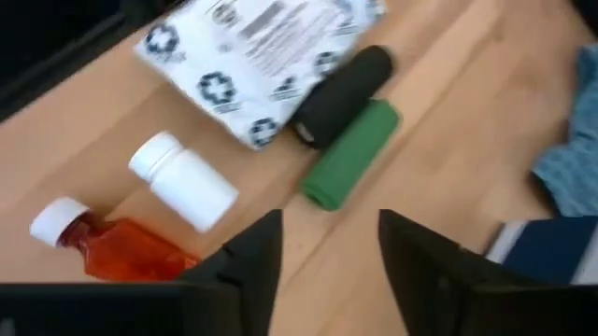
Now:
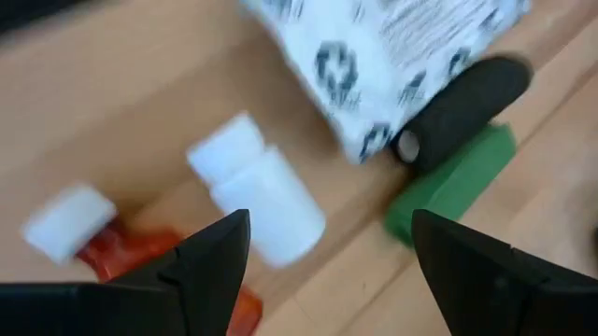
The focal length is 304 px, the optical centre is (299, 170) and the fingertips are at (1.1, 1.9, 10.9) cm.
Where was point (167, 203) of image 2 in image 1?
[128, 202]
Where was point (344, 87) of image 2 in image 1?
[226, 101]
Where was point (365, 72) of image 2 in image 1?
[241, 87]
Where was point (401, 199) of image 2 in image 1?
[310, 172]
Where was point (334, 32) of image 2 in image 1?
[210, 66]
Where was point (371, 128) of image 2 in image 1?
[254, 124]
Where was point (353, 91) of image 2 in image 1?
[235, 102]
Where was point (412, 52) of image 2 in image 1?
[278, 64]
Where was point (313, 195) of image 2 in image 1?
[225, 177]
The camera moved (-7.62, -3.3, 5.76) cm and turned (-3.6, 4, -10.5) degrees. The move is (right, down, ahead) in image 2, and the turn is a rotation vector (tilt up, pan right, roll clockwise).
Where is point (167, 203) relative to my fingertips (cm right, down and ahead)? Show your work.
Match in image 1: (128, 202)
Lens distortion: small
With the camera's turn undone = (128, 202) rotated by (3.6, -4, 10.5) degrees = (98, 149)
Disparity in x = 98 - 167 = -69 px
Pixels from centre = 98 - 299 = -201 px
Depth = (focal length * move right - pixels from centre * move ahead) / disparity = (304 * (-7.62) - (-201) * 5.76) / (-69) = (-2316.48 - (-1157.76)) / (-69) = -1158.72 / (-69) = 16.8 cm
Right of the camera = (x - centre x) * depth / focal length = (167 - 299) * 16.8 / 304 = -7.3 cm
Down from the camera = (y - centre y) * depth / focal length = (203 - 170) * 16.8 / 304 = 1.8 cm
Offset = (right, down, depth) - fingertips = (-7.3, 1.8, 16.8) - (1.1, 1.9, 10.9) = (-8.4, -0.1, 5.9) cm
Between the fingers? no
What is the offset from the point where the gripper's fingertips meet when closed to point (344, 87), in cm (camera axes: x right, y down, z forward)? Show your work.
Match in image 1: (226, 101)
Lens distortion: small
With the camera's turn undone = (226, 101) rotated by (3.6, -4, 10.5) degrees = (218, 65)
Disparity in x = 218 - 344 = -126 px
Pixels from centre = 218 - 299 = -81 px
Depth = (focal length * move right - pixels from centre * move ahead) / disparity = (304 * (-7.62) - (-81) * 5.76) / (-126) = (-2316.48 - (-466.56)) / (-126) = -1849.92 / (-126) = 14.7 cm
Right of the camera = (x - centre x) * depth / focal length = (344 - 299) * 14.7 / 304 = 2.2 cm
Down from the camera = (y - centre y) * depth / focal length = (87 - 170) * 14.7 / 304 = -4.0 cm
Offset = (right, down, depth) - fingertips = (2.2, -4.0, 14.7) - (1.1, 1.9, 10.9) = (1.1, -5.9, 3.8) cm
Between the fingers? no
